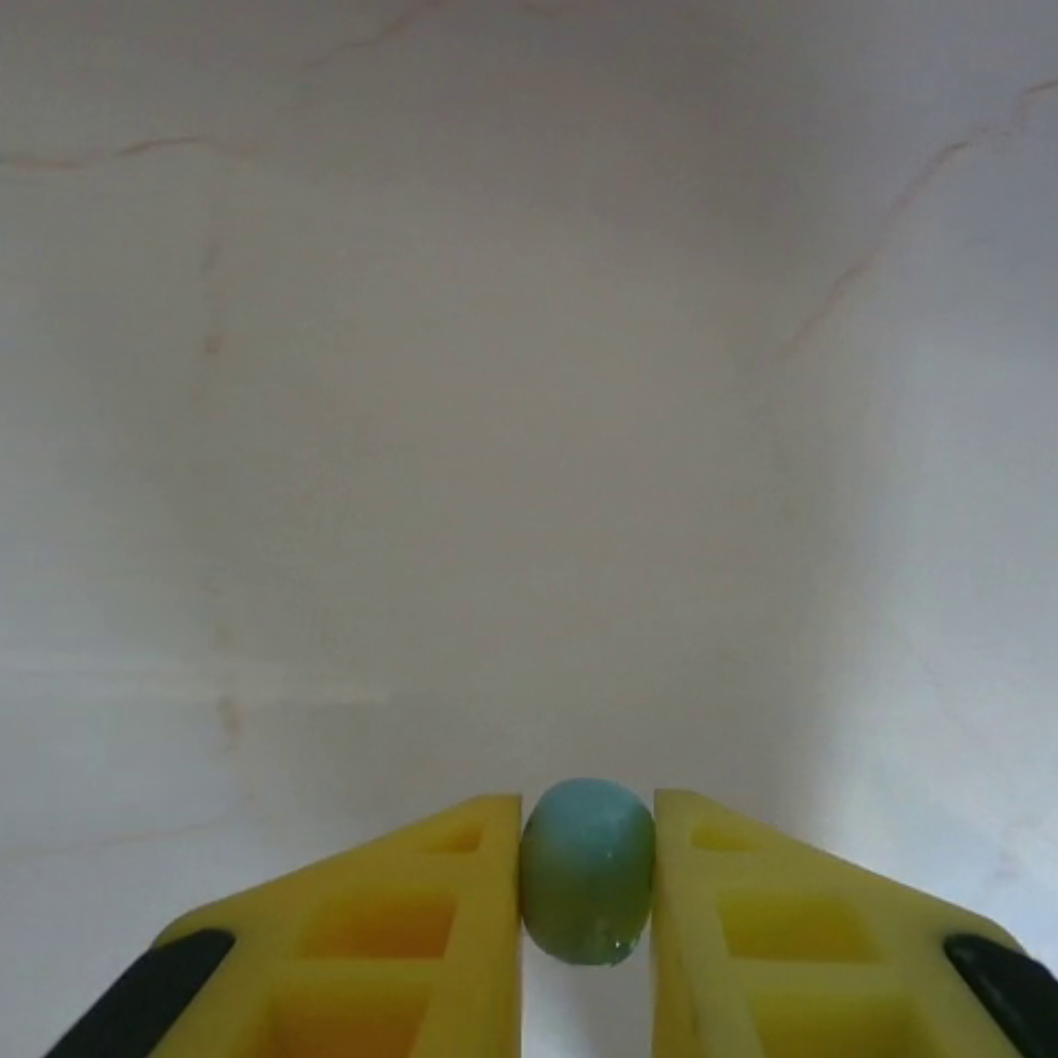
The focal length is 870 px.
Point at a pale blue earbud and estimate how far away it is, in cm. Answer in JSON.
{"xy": [588, 873], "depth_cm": 8.2}
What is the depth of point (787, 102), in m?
0.185
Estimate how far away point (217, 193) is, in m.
0.153
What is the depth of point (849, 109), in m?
0.190
